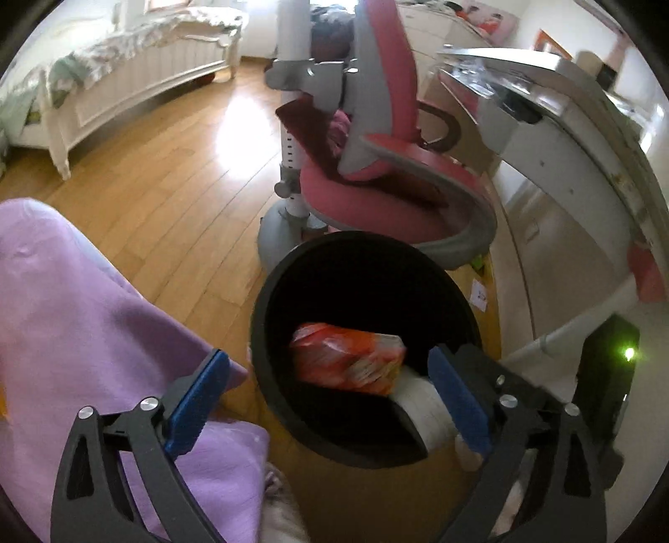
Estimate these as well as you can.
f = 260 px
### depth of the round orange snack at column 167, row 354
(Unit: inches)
Not found

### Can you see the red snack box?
Yes

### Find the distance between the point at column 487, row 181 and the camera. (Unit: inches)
41.3 inches

